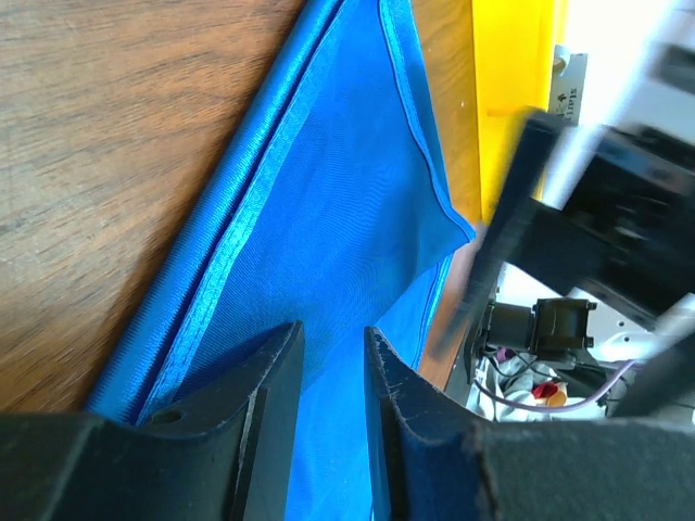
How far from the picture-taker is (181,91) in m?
0.097

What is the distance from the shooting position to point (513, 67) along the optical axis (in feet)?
1.147

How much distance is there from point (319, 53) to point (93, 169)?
0.084 m

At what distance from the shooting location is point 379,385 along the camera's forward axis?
91 mm

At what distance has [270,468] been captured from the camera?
9.1 centimetres

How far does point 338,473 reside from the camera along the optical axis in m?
0.217

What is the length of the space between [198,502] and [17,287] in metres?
0.050

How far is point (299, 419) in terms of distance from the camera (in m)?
0.169

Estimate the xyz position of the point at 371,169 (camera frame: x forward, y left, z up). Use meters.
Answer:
(0.192, -0.008, 0.043)

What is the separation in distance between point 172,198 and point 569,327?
54.1cm

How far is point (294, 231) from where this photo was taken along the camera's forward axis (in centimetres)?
14.6

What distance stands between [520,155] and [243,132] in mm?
121

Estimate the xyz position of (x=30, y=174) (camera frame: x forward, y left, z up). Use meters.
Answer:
(0.072, 0.056, 0.015)

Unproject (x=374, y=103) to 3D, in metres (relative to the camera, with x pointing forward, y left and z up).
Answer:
(0.183, -0.008, 0.069)

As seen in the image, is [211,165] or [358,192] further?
[358,192]

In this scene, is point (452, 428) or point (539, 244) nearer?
point (452, 428)

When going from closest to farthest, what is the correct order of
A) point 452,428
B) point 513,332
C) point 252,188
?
1. point 452,428
2. point 252,188
3. point 513,332

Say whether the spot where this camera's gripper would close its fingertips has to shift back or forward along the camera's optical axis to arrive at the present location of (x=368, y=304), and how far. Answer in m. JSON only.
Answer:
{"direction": "forward", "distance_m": 0.068}

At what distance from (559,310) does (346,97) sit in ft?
1.588

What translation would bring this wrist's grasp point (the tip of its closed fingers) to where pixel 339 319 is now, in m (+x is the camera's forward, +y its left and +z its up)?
(0.043, -0.001, -0.001)

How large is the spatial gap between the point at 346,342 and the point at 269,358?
9.9 centimetres

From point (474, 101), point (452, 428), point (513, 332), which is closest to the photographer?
point (452, 428)

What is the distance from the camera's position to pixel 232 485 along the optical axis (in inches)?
2.53

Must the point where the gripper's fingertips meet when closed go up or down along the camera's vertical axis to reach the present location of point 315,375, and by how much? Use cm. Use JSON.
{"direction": "down", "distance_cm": 2.2}

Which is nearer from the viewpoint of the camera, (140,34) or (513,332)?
(140,34)

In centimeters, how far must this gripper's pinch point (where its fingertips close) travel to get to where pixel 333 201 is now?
5.3

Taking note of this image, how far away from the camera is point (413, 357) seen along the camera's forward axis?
311mm
